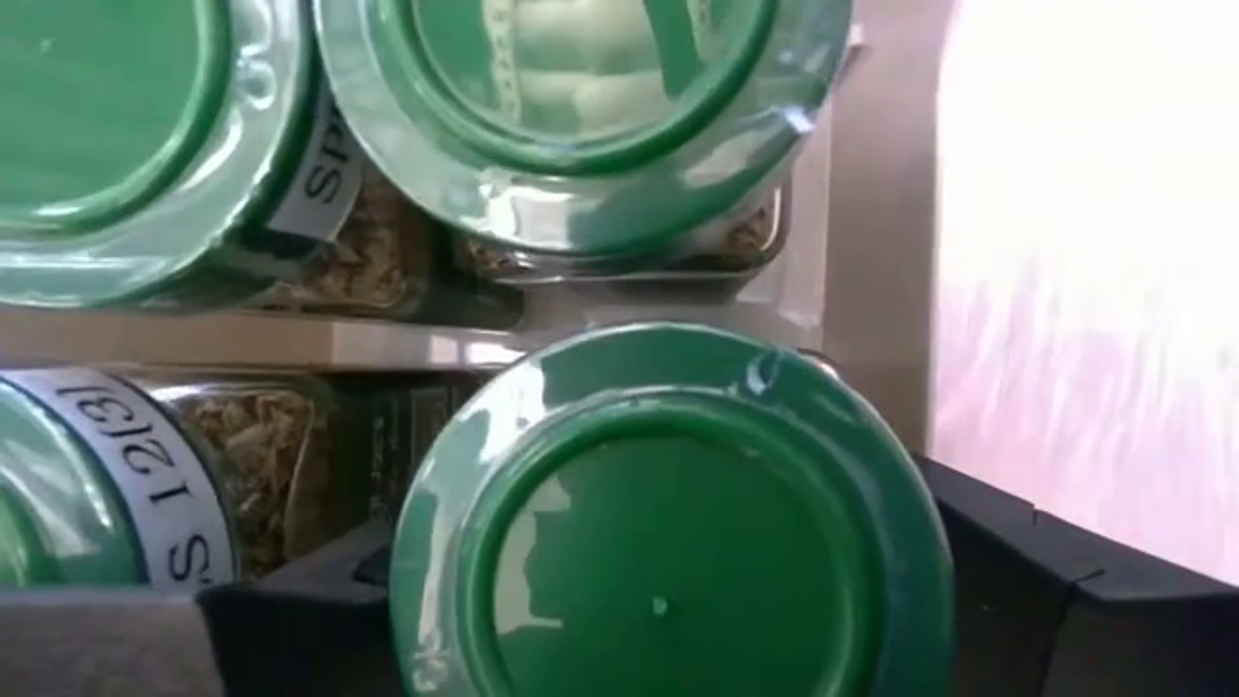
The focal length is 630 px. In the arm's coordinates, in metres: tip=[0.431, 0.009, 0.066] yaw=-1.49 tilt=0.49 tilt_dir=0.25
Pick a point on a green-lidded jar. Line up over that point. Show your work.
Green-lidded jar: pixel (672, 541)
Spot straight below the gripper: (682, 464)
Offset right in the picture: about 0.000 m
Offset up in the picture: about -0.005 m
Picture right, in the arm's axes = (cos(yaw), sin(yaw)) = (cos(-1.49), sin(-1.49)) = (0.081, -0.997)
Picture up, in the arm's axes = (-sin(yaw), cos(yaw)) = (0.997, 0.081)
Move = offset right * picture right + offset up * picture up = 0.000 * (0.081, -0.997) + (-0.005) * (0.997, 0.081) = (-0.005, 0.000) m
New position = tip + move = (0.431, 0.009) + (-0.005, 0.000) = (0.426, 0.009) m
Length of the move = sqrt((-0.005)^2 + 0.000^2) = 0.005 m
Lined up before the move (within 0.02 m)? 0.005 < 0.02, so yes
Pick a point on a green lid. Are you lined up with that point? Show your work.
Green lid: pixel (577, 122)
Spot straight below the gripper: (682, 464)
Offset right in the picture: about -0.009 m
Offset up in the picture: about 0.034 m
Picture right, in the arm's axes = (cos(yaw), sin(yaw)) = (cos(-1.49), sin(-1.49)) = (0.081, -0.997)
Picture up, in the arm's axes = (-sin(yaw), cos(yaw)) = (0.997, 0.081)
Move = offset right * picture right + offset up * picture up = -0.009 * (0.081, -0.997) + 0.034 * (0.997, 0.081) = (0.033, 0.012) m
New position = tip + move = (0.431, 0.009) + (0.033, 0.012) = (0.464, 0.021) m
Length of the move = sqrt(0.033^2 + 0.012^2) = 0.035 m
Lined up (within 0.02 m)? 0.035 >= 0.02, so no
